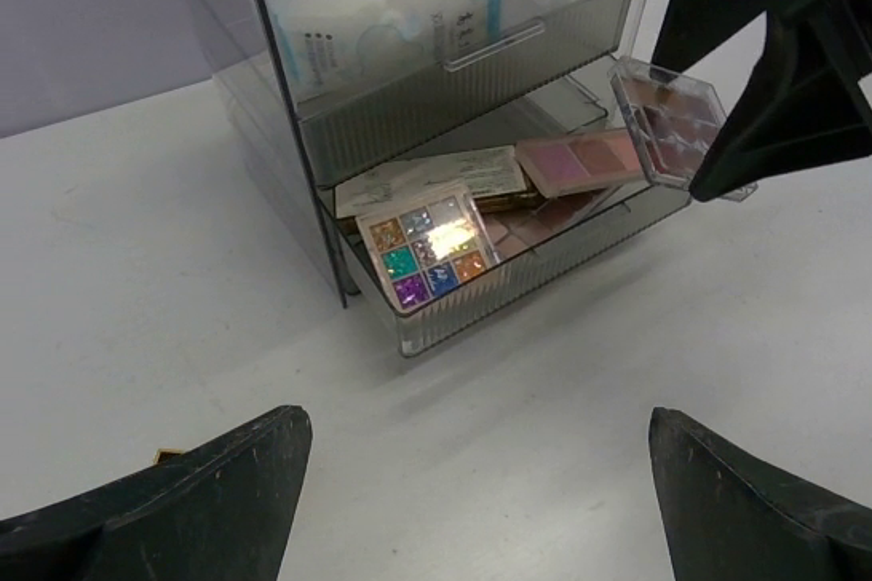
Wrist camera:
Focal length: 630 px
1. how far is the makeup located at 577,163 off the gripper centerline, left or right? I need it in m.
Right: 0.054 meters
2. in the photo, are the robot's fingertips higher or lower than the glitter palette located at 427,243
Lower
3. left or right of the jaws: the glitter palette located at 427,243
Left
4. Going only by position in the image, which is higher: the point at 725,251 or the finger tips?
The point at 725,251
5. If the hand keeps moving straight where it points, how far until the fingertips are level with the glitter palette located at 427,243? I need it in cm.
About 21.0 centimeters
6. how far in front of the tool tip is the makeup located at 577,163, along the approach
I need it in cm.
About 27.3 centimeters
